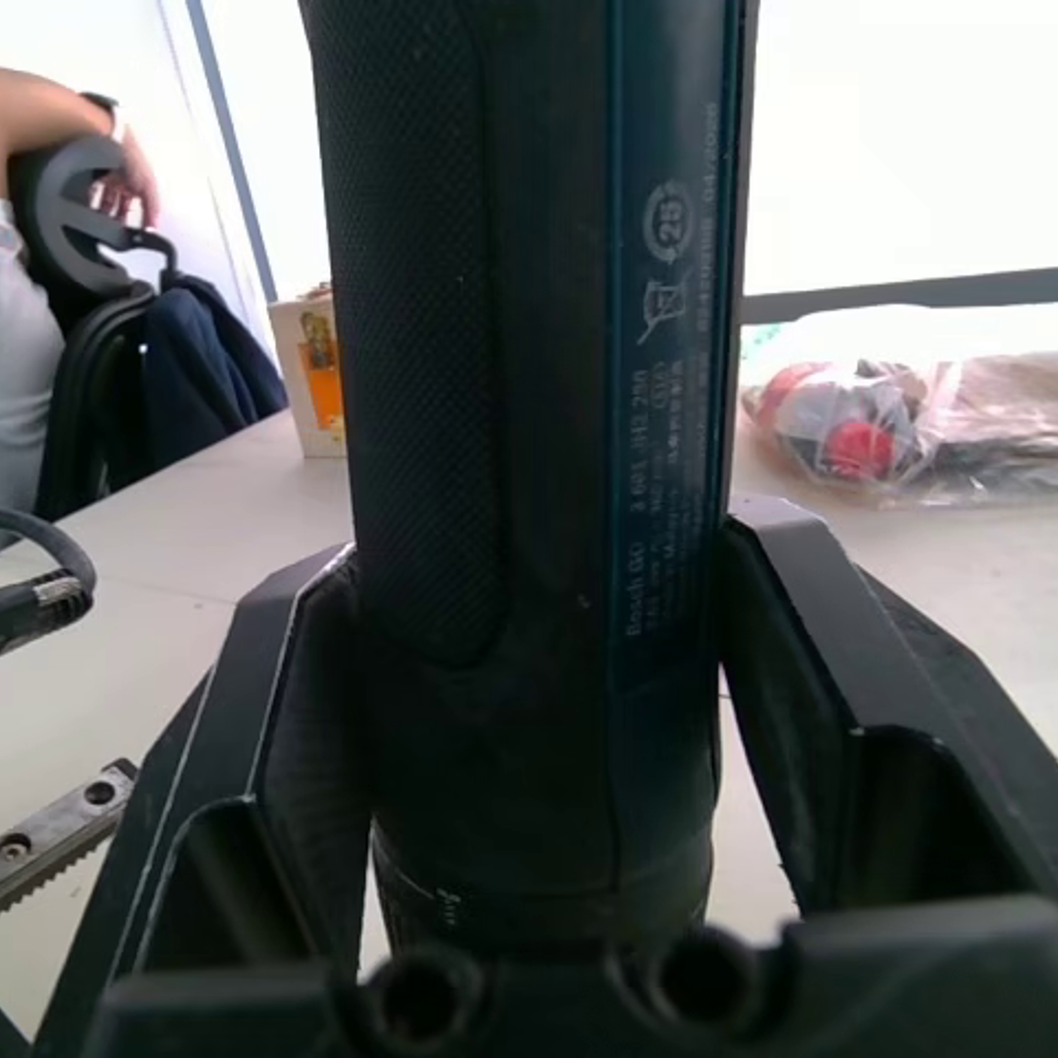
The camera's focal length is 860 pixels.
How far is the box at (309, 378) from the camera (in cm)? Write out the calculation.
True size ≈ 12.3 cm
Opposite edges: (299, 299), (320, 454)
Apparent size = √((320 − 299)² + (454 − 299)²) = 156 px
Depth = focal length × true size / apparent size = 860 × 12.3 / 156 = 67.8 cm
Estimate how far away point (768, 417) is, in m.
0.487
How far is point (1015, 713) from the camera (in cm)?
6.2
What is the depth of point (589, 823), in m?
0.079
